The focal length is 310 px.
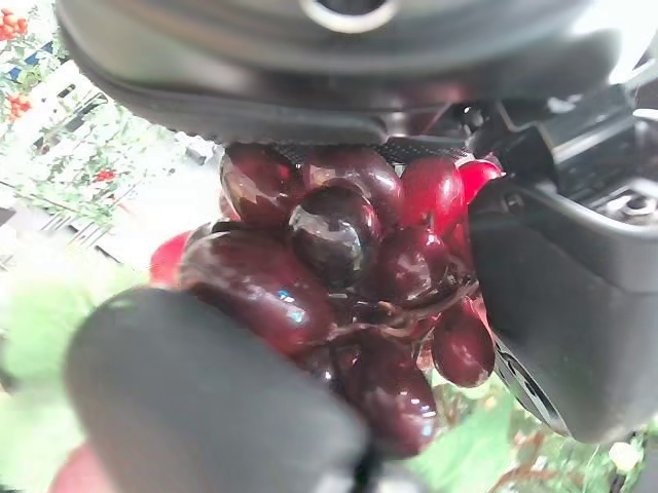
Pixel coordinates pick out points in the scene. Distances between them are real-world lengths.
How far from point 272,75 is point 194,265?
0.046 metres

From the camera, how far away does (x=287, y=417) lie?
0.055 m

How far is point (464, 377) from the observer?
0.083 metres

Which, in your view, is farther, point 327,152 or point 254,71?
point 327,152

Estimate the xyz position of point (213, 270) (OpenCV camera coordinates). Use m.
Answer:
(-0.030, 0.003, 0.070)

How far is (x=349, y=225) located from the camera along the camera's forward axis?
71 mm

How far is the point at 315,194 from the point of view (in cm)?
7.3

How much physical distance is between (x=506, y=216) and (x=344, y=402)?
0.176ft

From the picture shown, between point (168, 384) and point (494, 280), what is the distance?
6.5 centimetres

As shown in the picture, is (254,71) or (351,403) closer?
(254,71)

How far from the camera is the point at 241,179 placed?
7.7 centimetres

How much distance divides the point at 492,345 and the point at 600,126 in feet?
0.174

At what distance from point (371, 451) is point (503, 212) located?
0.051 metres

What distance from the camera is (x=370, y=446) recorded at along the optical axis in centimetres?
6.2

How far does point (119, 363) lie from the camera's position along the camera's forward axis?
5.6 centimetres

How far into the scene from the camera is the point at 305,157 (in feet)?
0.247

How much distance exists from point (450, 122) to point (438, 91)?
14 millimetres

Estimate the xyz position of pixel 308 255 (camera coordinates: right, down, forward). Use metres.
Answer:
(-0.009, 0.000, 0.073)

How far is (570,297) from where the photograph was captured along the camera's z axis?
0.053 metres

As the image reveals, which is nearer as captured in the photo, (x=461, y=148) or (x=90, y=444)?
(x=90, y=444)

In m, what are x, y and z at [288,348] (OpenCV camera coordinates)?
(-0.014, 0.022, 0.074)
